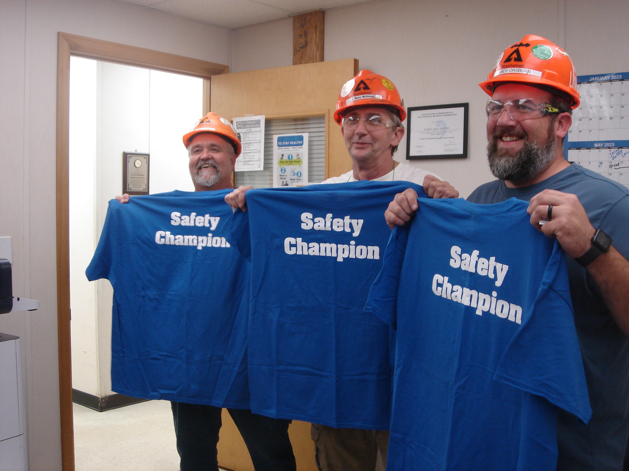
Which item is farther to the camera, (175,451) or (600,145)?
(175,451)

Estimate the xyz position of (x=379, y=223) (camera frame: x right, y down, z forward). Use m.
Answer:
(0.20, -0.04, 1.53)

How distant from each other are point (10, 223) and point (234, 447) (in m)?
1.74

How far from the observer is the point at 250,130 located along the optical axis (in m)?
3.16

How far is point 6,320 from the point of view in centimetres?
248

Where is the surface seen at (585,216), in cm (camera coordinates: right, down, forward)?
(55, -4, 102)

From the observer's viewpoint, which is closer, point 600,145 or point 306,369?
point 306,369

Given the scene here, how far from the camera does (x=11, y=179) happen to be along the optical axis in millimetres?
2506

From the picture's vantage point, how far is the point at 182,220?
6.15 ft

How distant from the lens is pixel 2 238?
2439mm

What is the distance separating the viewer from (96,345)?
3725 mm

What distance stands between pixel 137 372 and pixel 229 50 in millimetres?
2346

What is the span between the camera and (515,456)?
1.09 m

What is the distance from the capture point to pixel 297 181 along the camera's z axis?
304cm

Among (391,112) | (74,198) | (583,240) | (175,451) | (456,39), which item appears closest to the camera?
(583,240)

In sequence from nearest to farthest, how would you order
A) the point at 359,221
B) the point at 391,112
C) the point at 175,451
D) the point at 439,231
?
the point at 439,231 < the point at 359,221 < the point at 391,112 < the point at 175,451

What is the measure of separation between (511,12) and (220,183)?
1584mm

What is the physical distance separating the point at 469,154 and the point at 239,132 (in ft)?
4.81

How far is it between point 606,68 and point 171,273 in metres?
2.01

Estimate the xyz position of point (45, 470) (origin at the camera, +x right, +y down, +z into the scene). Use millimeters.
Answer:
(-1417, 1244, 2645)

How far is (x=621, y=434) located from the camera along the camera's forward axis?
1151 millimetres

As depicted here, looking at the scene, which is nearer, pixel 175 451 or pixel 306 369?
pixel 306 369

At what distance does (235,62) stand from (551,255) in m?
2.90
